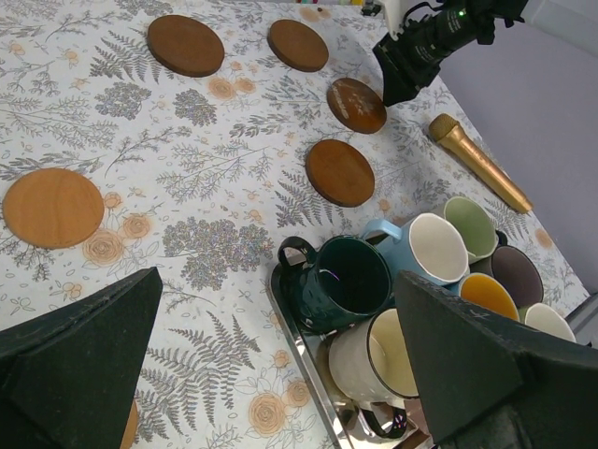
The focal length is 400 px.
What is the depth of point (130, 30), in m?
0.552
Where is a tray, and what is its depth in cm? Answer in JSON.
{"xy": [313, 369], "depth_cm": 43.4}
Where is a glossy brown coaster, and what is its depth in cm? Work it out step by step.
Location: (184, 44)
Endpoints: (147, 33), (222, 58)
Size in the image = √((222 − 147)² + (58 − 33)²) = 79 px
Real size ≈ 10.7 cm
Depth = focal length × real size ÷ size in the image = 400 × 10.7 ÷ 79 = 54.2 cm
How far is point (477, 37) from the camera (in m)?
0.517
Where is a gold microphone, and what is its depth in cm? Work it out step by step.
Location: (446, 130)
Endpoints: (434, 119), (527, 211)
Size in the image = √((527 − 434)² + (211 − 119)²) = 131 px
Real size ≈ 23.5 cm
Depth = focal length × real size ÷ size in the image = 400 × 23.5 ÷ 131 = 71.8 cm
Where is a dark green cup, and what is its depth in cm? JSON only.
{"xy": [333, 276], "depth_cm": 48.3}
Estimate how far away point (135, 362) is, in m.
0.125
